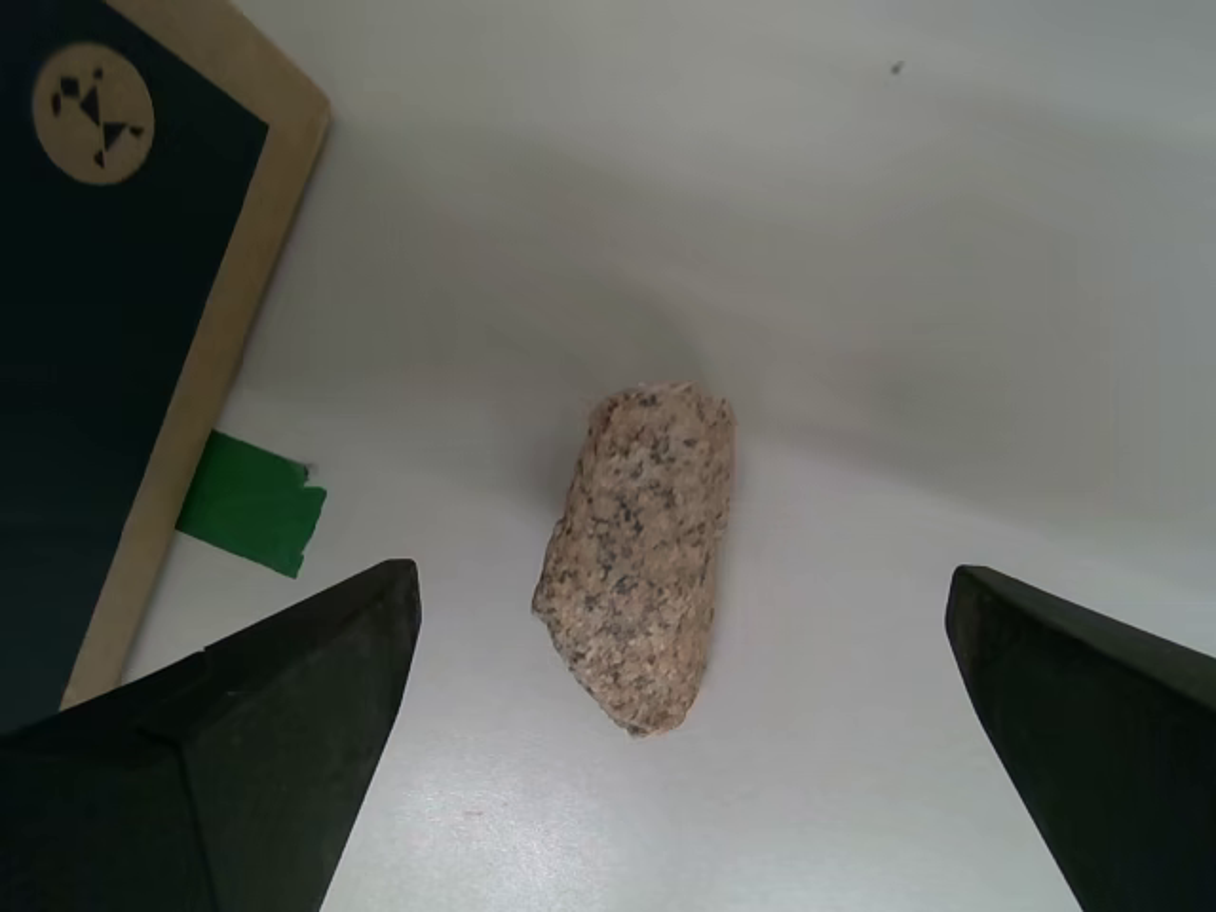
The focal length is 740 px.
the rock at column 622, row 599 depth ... 13 cm
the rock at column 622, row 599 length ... 6 cm
